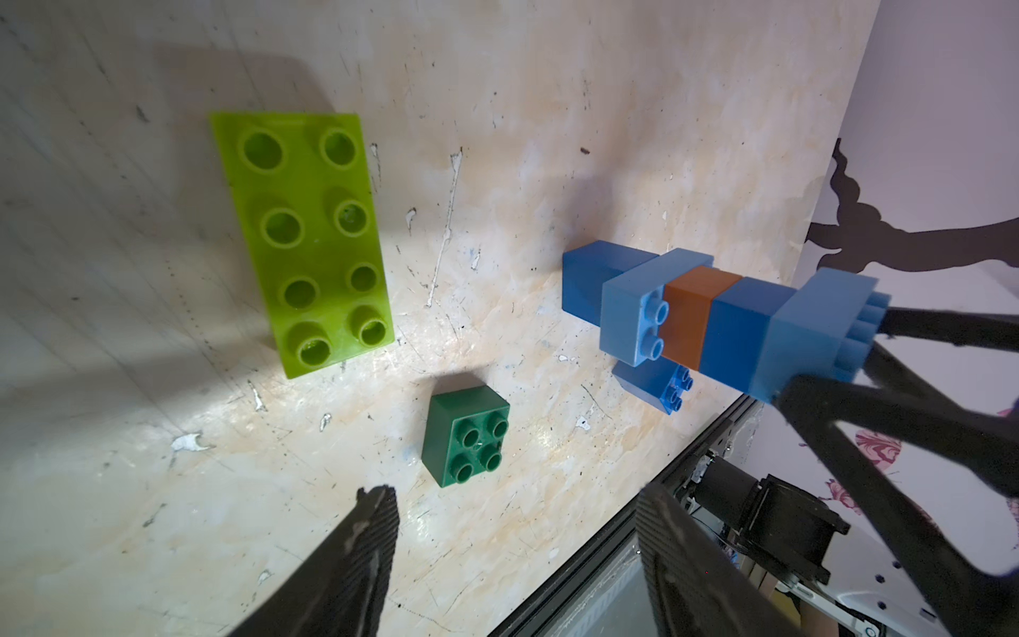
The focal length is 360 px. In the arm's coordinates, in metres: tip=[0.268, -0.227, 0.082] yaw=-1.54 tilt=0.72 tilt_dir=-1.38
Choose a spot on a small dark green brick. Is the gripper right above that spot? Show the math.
Small dark green brick: at (467, 436)
Going straight down, the gripper lands at: (400, 388)
Error right in the image ≈ 0.018 m
Error up in the image ≈ -0.022 m
Image right, in the arm's axes = (cos(yaw), sin(yaw)) = (cos(-1.54), sin(-1.54)) = (0.031, -1.000)
Image up, in the arm's axes = (-sin(yaw), cos(yaw)) = (1.000, 0.031)
Move = error right × image right + error up × image up = 0.018 × (0.031, -1.000) + (-0.022) × (1.000, 0.031) = (-0.021, -0.019) m
New position = tip + move = (0.268, -0.227) + (-0.021, -0.019) = (0.247, -0.246) m
Distance to move = √((-0.021)² + (-0.019)²) = 0.028 m
Lined up (within 0.02 m)? 0.028 ≥ 0.02, so no
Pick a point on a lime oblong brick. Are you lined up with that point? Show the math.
Lime oblong brick: at (307, 237)
Going straight down, the gripper lands at: (400, 388)
Error right in the image ≈ -0.027 m
Error up in the image ≈ 0.064 m
Image right, in the arm's axes = (cos(yaw), sin(yaw)) = (cos(-1.54), sin(-1.54)) = (0.031, -1.000)
Image up, in the arm's axes = (-sin(yaw), cos(yaw)) = (1.000, 0.031)
Move = error right × image right + error up × image up = -0.027 × (0.031, -1.000) + 0.064 × (1.000, 0.031) = (0.063, 0.029) m
New position = tip + move = (0.268, -0.227) + (0.063, 0.029) = (0.331, -0.198) m
Distance to move = √(0.063² + 0.029²) = 0.069 m
Lined up (within 0.02 m)? 0.069 ≥ 0.02, so no
